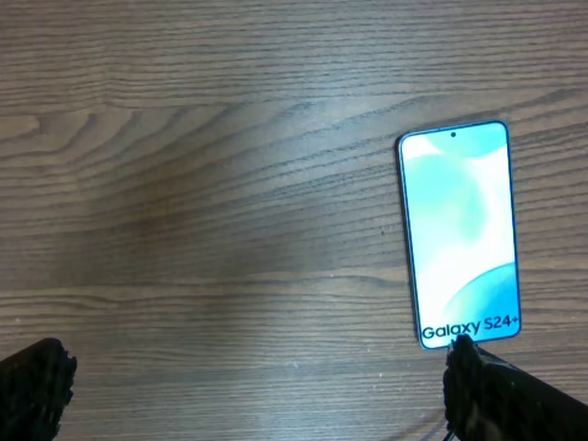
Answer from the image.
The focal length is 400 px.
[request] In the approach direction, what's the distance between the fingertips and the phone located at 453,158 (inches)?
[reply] Roughly 7.6 in.
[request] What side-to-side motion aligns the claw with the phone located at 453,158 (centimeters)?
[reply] 13.1 cm right, approximately.
